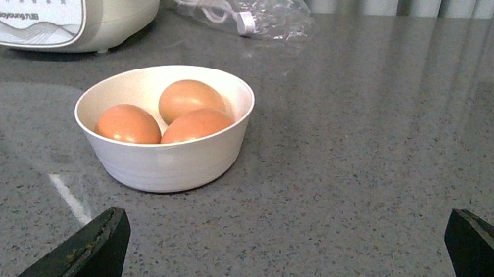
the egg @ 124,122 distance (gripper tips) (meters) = 0.174
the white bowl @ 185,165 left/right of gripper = left
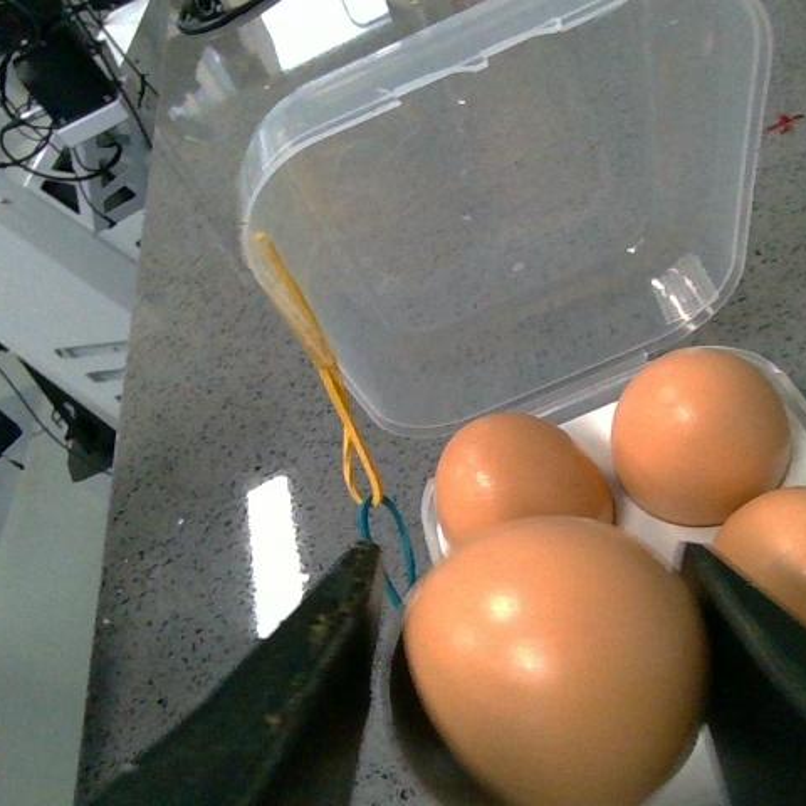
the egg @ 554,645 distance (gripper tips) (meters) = 0.026
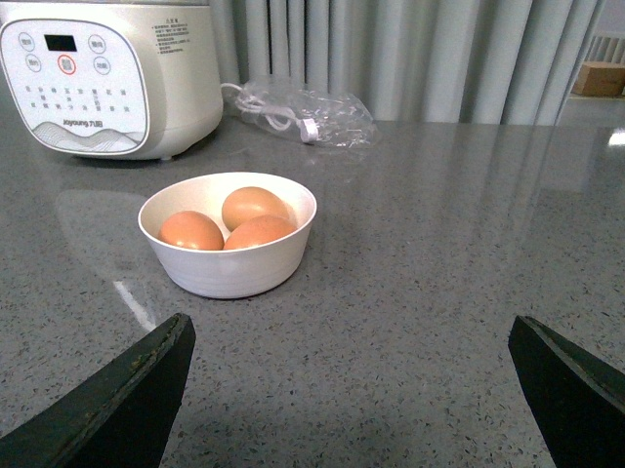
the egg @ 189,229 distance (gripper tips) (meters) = 0.175
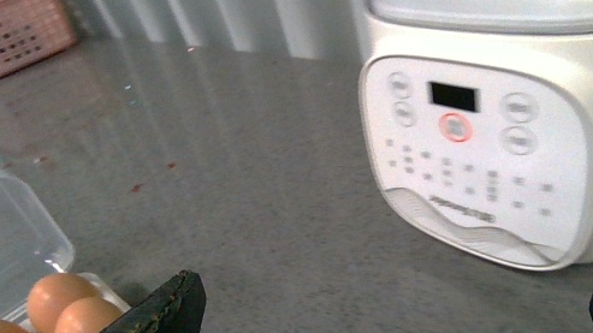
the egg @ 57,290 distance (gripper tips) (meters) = 0.293
